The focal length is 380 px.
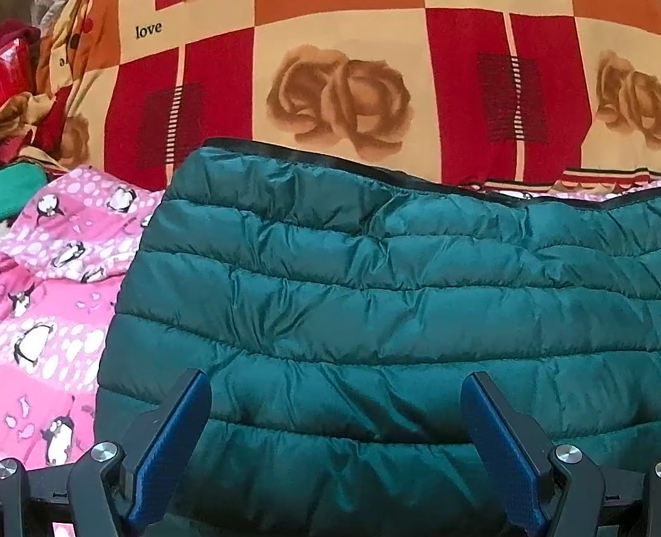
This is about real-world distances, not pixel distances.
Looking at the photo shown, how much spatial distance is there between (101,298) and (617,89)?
0.776 metres

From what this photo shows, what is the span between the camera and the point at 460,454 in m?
0.127

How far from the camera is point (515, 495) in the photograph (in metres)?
0.069

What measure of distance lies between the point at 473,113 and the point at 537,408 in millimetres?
445

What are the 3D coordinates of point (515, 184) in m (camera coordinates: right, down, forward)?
(0.255, -0.119, 0.474)

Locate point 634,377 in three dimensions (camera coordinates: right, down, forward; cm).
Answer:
(15.0, 5.2, 13.6)

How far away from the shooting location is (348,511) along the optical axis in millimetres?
119

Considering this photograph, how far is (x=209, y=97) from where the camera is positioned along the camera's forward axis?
1.671 feet

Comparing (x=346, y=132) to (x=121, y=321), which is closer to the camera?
(x=121, y=321)

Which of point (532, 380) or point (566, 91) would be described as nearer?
point (532, 380)

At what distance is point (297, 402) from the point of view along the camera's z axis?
0.486ft

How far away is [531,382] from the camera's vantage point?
0.143m

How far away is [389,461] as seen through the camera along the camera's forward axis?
0.421ft

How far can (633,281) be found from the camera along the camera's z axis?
194 millimetres

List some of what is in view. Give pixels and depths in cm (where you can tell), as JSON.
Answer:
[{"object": "pink penguin-print blanket", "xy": [3, 371]}, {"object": "rolled red-and-orange rose-patterned quilt", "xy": [341, 53], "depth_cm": 47.2}]

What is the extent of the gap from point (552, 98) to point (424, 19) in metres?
0.219

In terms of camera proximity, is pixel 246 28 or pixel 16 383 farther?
pixel 246 28

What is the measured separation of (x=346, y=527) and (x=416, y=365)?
0.244ft
